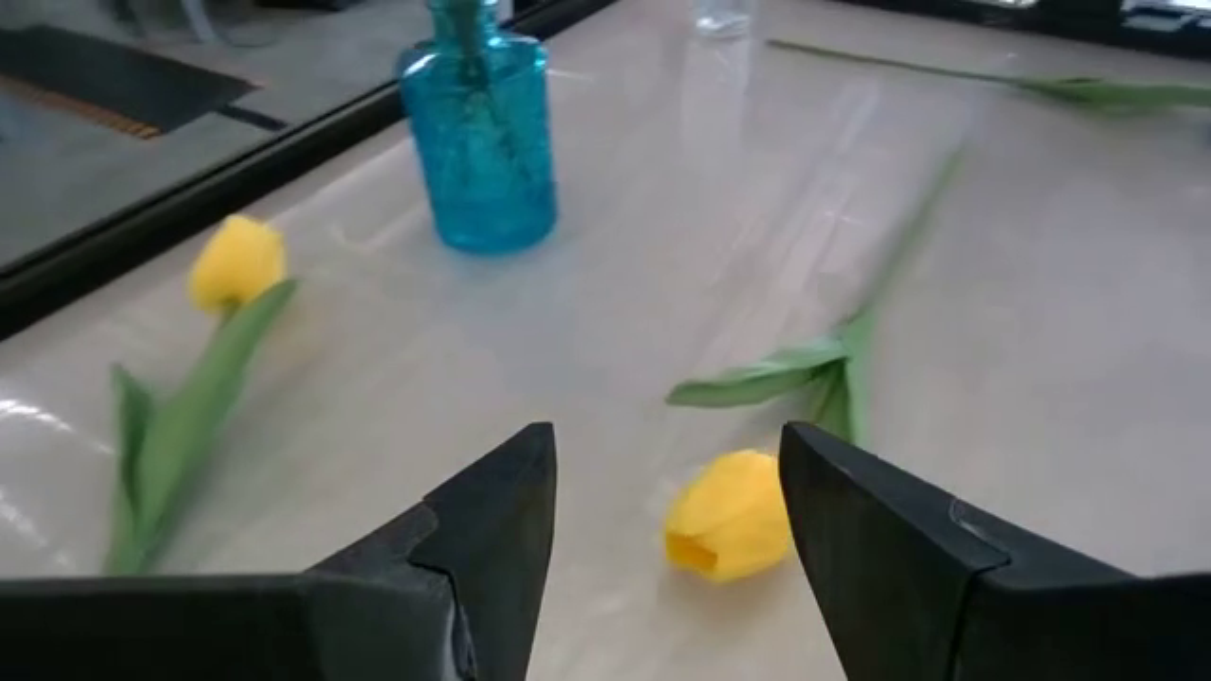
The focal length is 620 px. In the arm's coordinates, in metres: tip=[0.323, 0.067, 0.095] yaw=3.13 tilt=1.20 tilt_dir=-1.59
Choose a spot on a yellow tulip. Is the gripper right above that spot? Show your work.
Yellow tulip: pixel (725, 523)
Going straight down, the gripper lands at: (640, 663)
Offset right in the image ~ 0.021 m
Offset up in the image ~ 0.021 m
Image right, in the arm's axes = (cos(yaw), sin(yaw)) = (cos(3.13), sin(3.13)) = (-1.000, 0.012)
Image up, in the arm's axes = (-sin(yaw), cos(yaw)) = (-0.012, -1.000)
Move = offset right * image right + offset up * image up = 0.021 * (-1.000, 0.012) + 0.021 * (-0.012, -1.000) = (-0.021, -0.021) m
New position = tip + move = (0.323, 0.067) + (-0.021, -0.021) = (0.302, 0.046) m
Length of the move = sqrt((-0.021)**2 + (-0.021)**2) = 0.030 m
Lined up (within 0.02 m)? 0.030 >= 0.02, so no
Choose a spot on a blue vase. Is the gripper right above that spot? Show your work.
Blue vase: pixel (473, 74)
Going straight down, the gripper lands at: (640, 663)
Offset right in the image ~ -0.066 m
Offset up in the image ~ 0.185 m
Image right, in the arm's axes = (cos(yaw), sin(yaw)) = (cos(3.13), sin(3.13)) = (-1.000, 0.012)
Image up, in the arm's axes = (-sin(yaw), cos(yaw)) = (-0.012, -1.000)
Move = offset right * image right + offset up * image up = -0.066 * (-1.000, 0.012) + 0.185 * (-0.012, -1.000) = (0.064, -0.186) m
New position = tip + move = (0.323, 0.067) + (0.064, -0.186) = (0.387, -0.119) m
Length of the move = sqrt(0.064**2 + (-0.186)**2) = 0.197 m
Lined up (within 0.02 m)? 0.197 >= 0.02, so no
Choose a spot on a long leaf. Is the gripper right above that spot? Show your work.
Long leaf: pixel (182, 428)
Going straight down, the gripper lands at: (640, 663)
Offset right in the image ~ -0.153 m
Offset up in the image ~ 0.065 m
Image right, in the arm's axes = (cos(yaw), sin(yaw)) = (cos(3.13), sin(3.13)) = (-1.000, 0.012)
Image up, in the arm's axes = (-sin(yaw), cos(yaw)) = (-0.012, -1.000)
Move = offset right * image right + offset up * image up = -0.153 * (-1.000, 0.012) + 0.065 * (-0.012, -1.000) = (0.152, -0.067) m
New position = tip + move = (0.323, 0.067) + (0.152, -0.067) = (0.475, 0.000) m
Length of the move = sqrt(0.152**2 + (-0.067)**2) = 0.166 m
Lined up (within 0.02 m)? 0.166 >= 0.02, so no
